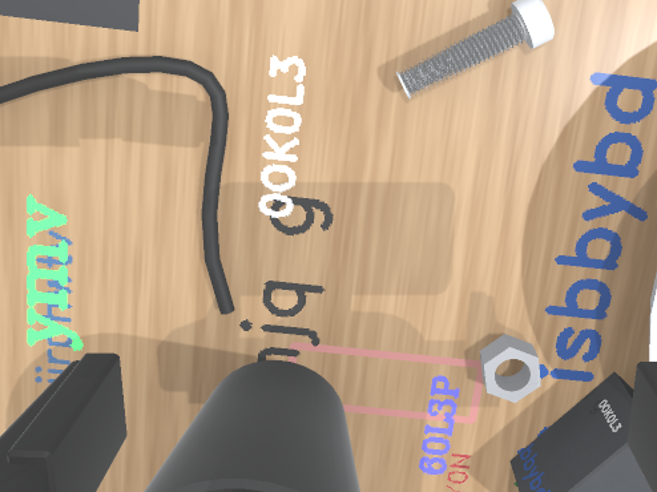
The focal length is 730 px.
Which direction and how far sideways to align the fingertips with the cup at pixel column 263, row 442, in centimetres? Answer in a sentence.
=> The left/right displacement of the cup at pixel column 263, row 442 relative to the tool tip is 3.2 cm to the left.
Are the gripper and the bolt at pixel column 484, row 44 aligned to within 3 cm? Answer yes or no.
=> No
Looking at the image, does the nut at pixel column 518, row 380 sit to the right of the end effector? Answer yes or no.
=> Yes
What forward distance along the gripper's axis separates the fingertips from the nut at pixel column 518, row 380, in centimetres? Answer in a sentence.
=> In the gripper's forward direction, the gap from the tips to the nut at pixel column 518, row 380 measures 14.0 cm.
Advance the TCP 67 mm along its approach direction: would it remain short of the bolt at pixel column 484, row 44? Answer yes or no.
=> Yes
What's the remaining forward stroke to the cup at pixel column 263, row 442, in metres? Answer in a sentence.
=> Along the gripper's pointing direction, the cup at pixel column 263, row 442 lies ahead of the fingertips by 0.083 m.
